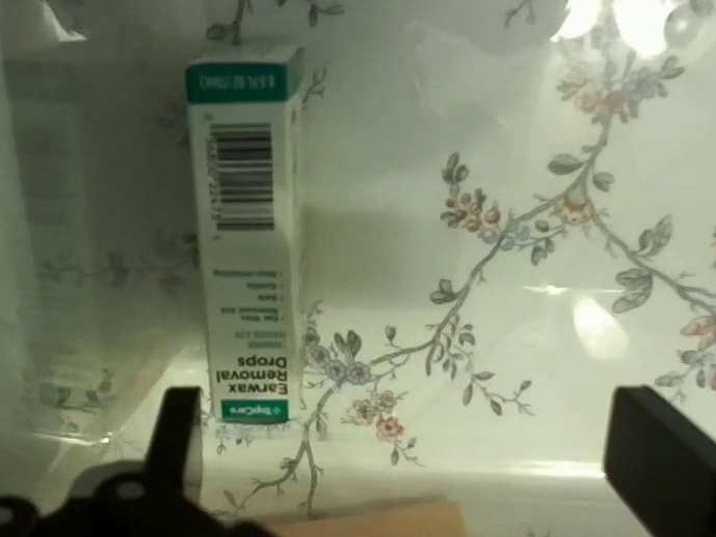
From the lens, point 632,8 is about 233 mm away.
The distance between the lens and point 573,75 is 238 mm.
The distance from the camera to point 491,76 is 236 mm.
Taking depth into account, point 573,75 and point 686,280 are 79 mm apart.
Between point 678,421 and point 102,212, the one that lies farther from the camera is point 102,212.
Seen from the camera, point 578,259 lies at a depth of 259 mm.
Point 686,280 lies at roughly 264 mm from the camera.
